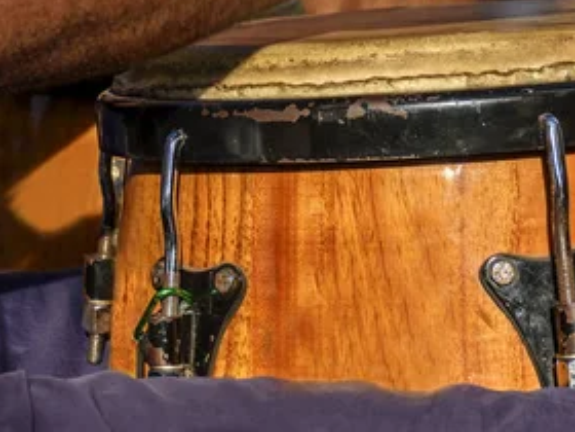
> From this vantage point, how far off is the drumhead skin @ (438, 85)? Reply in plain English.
The distance from the camera to the drumhead skin @ (438, 85) is 1.23 meters.
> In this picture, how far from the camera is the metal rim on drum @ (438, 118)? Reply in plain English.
Relative to the camera, the metal rim on drum @ (438, 118) sits at a depth of 1.22 meters.
